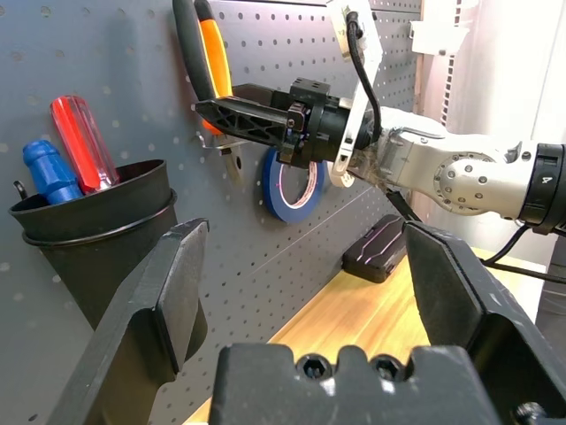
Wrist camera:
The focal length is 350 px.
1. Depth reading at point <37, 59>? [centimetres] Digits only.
21.8
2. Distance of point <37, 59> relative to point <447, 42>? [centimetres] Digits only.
68.0
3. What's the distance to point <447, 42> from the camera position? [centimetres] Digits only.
65.9
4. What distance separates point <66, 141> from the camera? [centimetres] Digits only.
22.2
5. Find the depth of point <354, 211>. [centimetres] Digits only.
61.7
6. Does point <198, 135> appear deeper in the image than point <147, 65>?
Yes
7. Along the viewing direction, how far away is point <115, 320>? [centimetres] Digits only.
7.6
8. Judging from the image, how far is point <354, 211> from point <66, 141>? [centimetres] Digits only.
47.7
